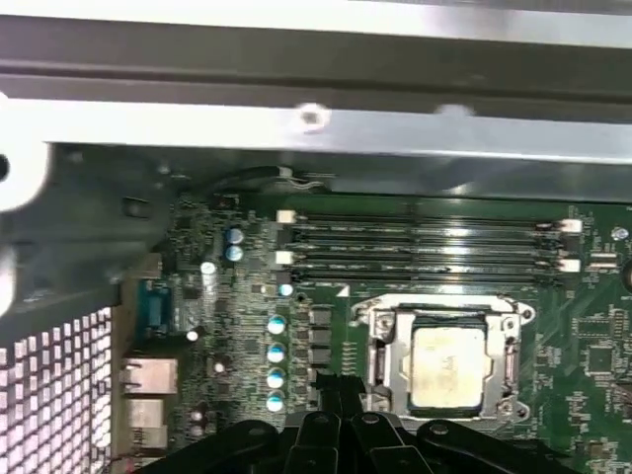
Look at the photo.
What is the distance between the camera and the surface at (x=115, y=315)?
Roughly 17.6 cm

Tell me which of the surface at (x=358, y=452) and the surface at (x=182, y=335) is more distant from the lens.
The surface at (x=182, y=335)

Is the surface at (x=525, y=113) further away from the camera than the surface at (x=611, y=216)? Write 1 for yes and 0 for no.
0

